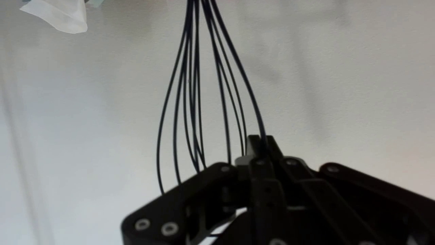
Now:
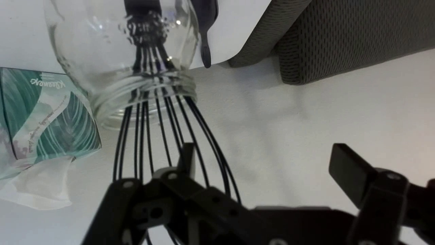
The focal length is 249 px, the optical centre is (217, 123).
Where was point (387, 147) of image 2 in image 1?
out of view
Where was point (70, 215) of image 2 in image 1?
[97, 86]
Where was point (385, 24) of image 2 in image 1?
out of view
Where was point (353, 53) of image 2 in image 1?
out of view
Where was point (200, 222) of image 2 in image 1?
on the gripper
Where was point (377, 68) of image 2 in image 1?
out of view
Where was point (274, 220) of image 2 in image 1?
on the gripper
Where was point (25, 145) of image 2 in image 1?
out of view
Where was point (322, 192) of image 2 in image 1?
[347, 107]
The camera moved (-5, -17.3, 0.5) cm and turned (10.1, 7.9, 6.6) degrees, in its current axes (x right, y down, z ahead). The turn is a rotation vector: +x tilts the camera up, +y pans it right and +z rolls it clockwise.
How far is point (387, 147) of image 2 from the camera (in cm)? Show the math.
Match in image 1: out of view, so can't triangulate
Depth by eye ≈ 88.0 cm
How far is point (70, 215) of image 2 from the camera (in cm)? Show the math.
Match in image 1: (97, 86)
Lens distortion: small
Corrected for the turn = (97, 86) rotated by (-10.1, -7.9, -6.6) degrees = (51, 146)
Disparity in y = 146 - 215 = -69 px
Pixels from centre = 146 - 123 = 23 px
Depth = (focal length * move down - pixels from centre * move ahead) / disparity = (249 * (-17.3) - 23 * 0.5) / (-69) = (-4307.7 - 11.5) / (-69) = -4319.2 / (-69) = 62.6 cm
